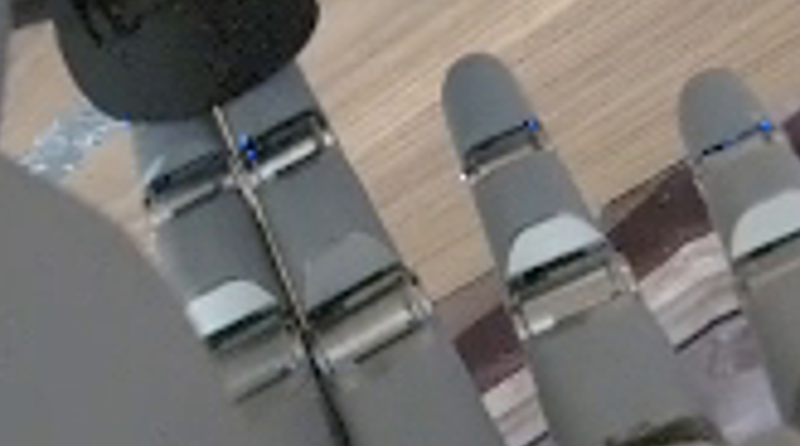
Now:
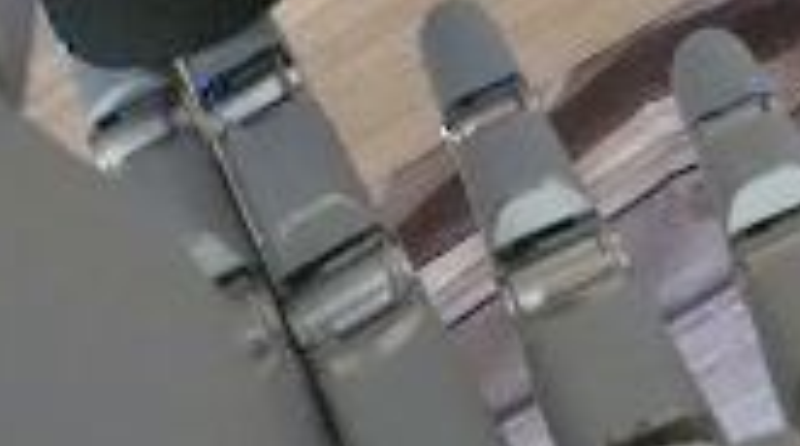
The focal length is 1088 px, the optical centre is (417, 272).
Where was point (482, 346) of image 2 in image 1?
out of view
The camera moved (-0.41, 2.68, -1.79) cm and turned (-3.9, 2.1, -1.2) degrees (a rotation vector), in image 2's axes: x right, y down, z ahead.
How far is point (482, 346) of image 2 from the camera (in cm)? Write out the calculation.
Match in image 1: out of view, so can't triangulate
Estimated depth ≈ 47.7 cm
